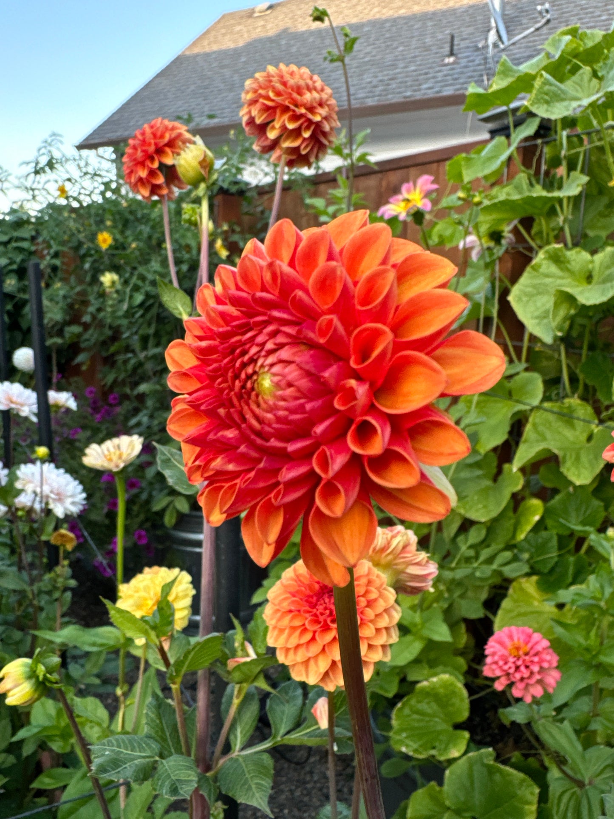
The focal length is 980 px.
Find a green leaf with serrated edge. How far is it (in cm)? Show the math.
Location: (84, 637)
Edges: (32, 633), (122, 639)
Size in the image = √((122 − 32)² + (639 − 633)²) = 90 px
Real size ≈ 6.6 cm
Distance from the camera = focal length × real size ÷ size in the image = 980 × 6.6 ÷ 90 = 71.9 cm
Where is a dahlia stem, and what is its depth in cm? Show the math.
Location: (203, 246)
Edges: (195, 306), (207, 192)
Size in the image = √((207 − 195)² + (306 − 192)²) = 115 px
Real size ≈ 8.6 cm
Distance from the camera = focal length × real size ÷ size in the image = 980 × 8.6 ÷ 115 = 73.3 cm
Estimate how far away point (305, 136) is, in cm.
81.3
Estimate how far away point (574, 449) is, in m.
1.083
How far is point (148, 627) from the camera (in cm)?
59.1
